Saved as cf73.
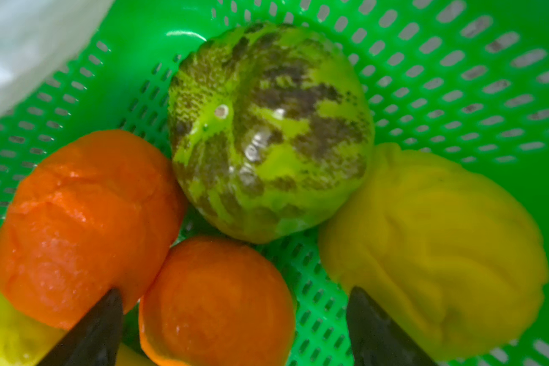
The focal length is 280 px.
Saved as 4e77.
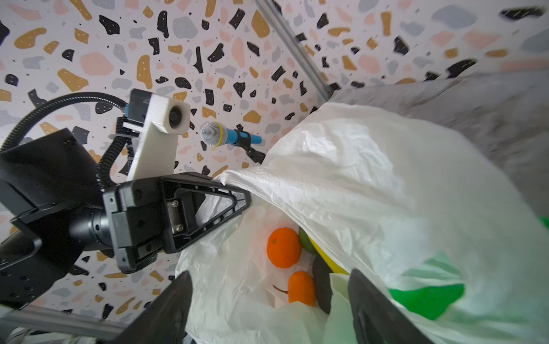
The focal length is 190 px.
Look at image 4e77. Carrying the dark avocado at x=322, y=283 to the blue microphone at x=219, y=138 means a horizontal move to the left in the frame.
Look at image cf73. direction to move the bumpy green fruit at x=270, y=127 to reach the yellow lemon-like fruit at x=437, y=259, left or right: right
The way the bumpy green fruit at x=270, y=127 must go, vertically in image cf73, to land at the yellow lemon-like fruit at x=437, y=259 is down.
